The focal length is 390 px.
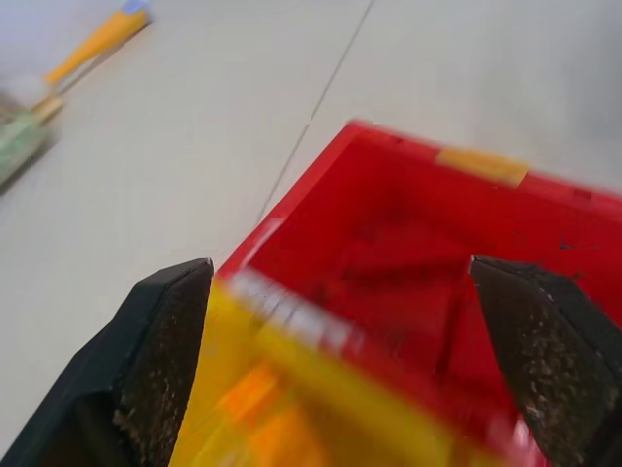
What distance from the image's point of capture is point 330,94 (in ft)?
1.154

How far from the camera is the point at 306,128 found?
0.332 meters

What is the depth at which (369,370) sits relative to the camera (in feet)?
0.434

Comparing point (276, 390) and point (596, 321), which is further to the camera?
point (276, 390)

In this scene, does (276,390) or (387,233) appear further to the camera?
(387,233)

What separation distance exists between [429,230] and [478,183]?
5.2cm

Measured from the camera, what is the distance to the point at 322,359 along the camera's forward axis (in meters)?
0.139

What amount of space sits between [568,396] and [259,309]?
110 mm

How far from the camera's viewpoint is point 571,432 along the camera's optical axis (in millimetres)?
64

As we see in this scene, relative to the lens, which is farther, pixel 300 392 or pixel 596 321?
pixel 300 392

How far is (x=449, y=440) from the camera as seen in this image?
11.5 cm

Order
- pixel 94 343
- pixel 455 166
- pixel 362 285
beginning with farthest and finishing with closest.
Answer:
pixel 362 285 > pixel 455 166 > pixel 94 343

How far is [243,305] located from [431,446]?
84mm

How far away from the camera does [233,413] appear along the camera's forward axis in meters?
0.168

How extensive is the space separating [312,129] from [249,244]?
0.605 ft

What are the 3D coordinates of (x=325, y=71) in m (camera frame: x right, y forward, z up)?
(0.014, 0.377, 0.161)

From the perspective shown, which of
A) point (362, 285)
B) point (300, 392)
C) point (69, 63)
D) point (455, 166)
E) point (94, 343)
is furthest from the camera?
point (69, 63)

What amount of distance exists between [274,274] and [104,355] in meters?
0.128

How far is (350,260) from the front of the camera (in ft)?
0.731

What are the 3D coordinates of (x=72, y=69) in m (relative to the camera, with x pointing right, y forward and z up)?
(-0.333, 0.530, 0.232)

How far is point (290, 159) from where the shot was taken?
0.314 m

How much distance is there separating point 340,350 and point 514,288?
0.239 ft

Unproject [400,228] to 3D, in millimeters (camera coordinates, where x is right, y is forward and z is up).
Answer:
(53, 225, 4)
